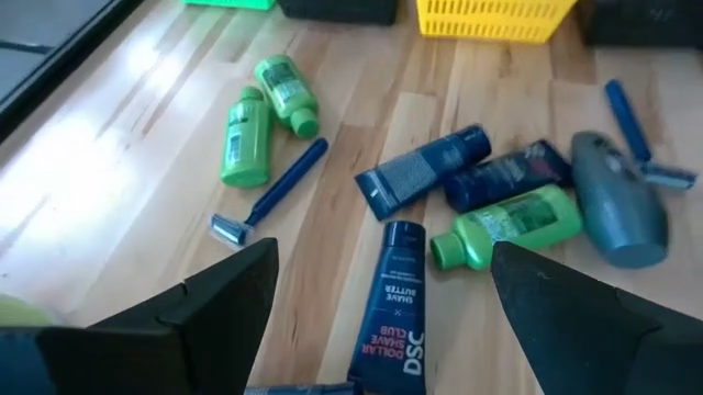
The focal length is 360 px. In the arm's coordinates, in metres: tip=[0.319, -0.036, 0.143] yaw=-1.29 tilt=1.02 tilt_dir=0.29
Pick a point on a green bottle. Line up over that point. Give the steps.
Green bottle: at (533, 219)
Going straight down, the gripper lands at: (375, 367)
Gap right in the image ≈ 0.108 m
Gap up in the image ≈ 0.084 m
Image right, in the arm's axes = (cos(yaw), sin(yaw)) = (cos(-1.29), sin(-1.29)) = (0.277, -0.961)
Image up, in the arm's axes = (-sin(yaw), cos(yaw)) = (0.961, 0.277)
Move = gap right × image right + gap up × image up = 0.108 × (0.277, -0.961) + 0.084 × (0.961, 0.277) = (0.111, -0.081) m
New position = tip + move = (0.319, -0.036) + (0.111, -0.081) = (0.430, -0.117) m
Distance to move = √(0.111² + (-0.081)²) = 0.137 m
Lined up before the move (within 0.02 m)? 0.137 ≥ 0.02, so no
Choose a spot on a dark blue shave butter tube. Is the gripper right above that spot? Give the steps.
Dark blue shave butter tube: at (393, 184)
Going straight down, the gripper lands at: (375, 367)
Gap right in the image ≈ 0.018 m
Gap up in the image ≈ 0.128 m
Image right, in the arm's axes = (cos(yaw), sin(yaw)) = (cos(-1.29), sin(-1.29)) = (0.277, -0.961)
Image up, in the arm's axes = (-sin(yaw), cos(yaw)) = (0.961, 0.277)
Move = gap right × image right + gap up × image up = 0.018 × (0.277, -0.961) + 0.128 × (0.961, 0.277) = (0.128, 0.018) m
New position = tip + move = (0.319, -0.036) + (0.128, 0.018) = (0.447, -0.018) m
Distance to move = √(0.128² + 0.018²) = 0.129 m
Lined up (within 0.02 m)? 0.129 ≥ 0.02, so no
